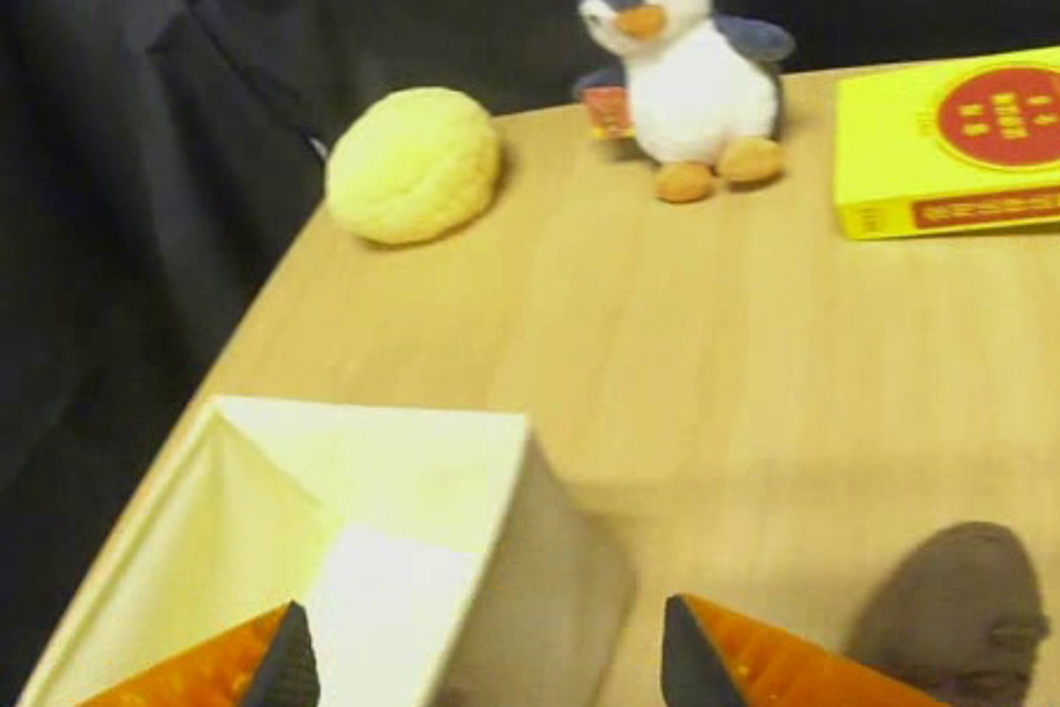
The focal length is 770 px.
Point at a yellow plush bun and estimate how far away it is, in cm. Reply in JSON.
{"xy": [413, 169], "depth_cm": 64.9}
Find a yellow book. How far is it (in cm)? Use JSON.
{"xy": [1037, 134], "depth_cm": 39.8}
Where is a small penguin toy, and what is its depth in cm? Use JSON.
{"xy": [693, 57], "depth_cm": 53.9}
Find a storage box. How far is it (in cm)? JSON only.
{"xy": [382, 513], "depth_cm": 42.4}
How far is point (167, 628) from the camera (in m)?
0.351
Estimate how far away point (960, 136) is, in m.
0.438
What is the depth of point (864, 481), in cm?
36.4
